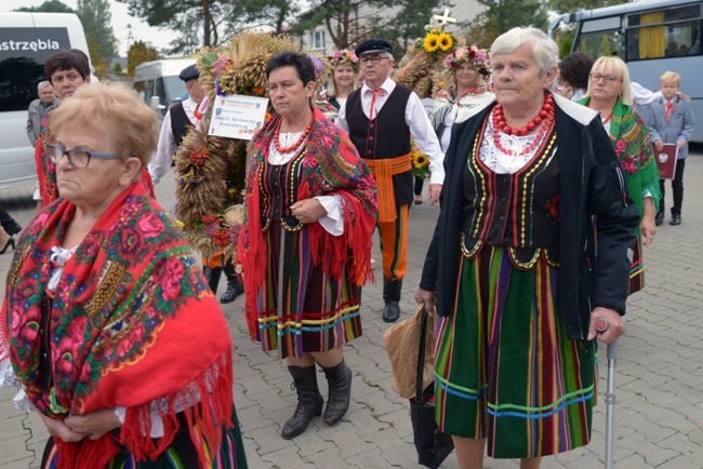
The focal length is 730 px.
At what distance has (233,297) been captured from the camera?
20.4 ft

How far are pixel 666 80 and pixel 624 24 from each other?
789cm

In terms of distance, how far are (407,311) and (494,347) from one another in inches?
126

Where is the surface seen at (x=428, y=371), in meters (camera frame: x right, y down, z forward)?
(0.33, 0.58, 3.07)

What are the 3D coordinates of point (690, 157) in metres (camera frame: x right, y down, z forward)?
(6.96, -1.59, 14.91)

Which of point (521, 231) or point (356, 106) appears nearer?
point (521, 231)

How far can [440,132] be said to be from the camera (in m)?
7.52

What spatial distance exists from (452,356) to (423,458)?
64 centimetres

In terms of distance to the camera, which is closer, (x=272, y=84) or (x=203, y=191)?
(x=272, y=84)

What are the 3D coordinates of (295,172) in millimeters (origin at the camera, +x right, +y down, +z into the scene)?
(-268, -299, 3496)

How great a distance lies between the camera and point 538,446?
262cm

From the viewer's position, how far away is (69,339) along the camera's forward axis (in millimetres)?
1842

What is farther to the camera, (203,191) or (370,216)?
(203,191)

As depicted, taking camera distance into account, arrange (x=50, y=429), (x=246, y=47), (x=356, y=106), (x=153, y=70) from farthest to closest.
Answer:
(x=153, y=70)
(x=356, y=106)
(x=246, y=47)
(x=50, y=429)

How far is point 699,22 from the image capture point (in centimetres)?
1439

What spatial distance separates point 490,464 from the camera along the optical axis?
340 centimetres

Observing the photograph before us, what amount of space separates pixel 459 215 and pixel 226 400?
1152 millimetres

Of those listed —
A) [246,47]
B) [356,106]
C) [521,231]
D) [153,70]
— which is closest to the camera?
[521,231]

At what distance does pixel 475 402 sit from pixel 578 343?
439 millimetres

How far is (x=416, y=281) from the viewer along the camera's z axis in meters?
6.67

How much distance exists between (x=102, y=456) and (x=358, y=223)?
1934mm

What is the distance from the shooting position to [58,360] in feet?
6.08

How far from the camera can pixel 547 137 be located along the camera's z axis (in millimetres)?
2549
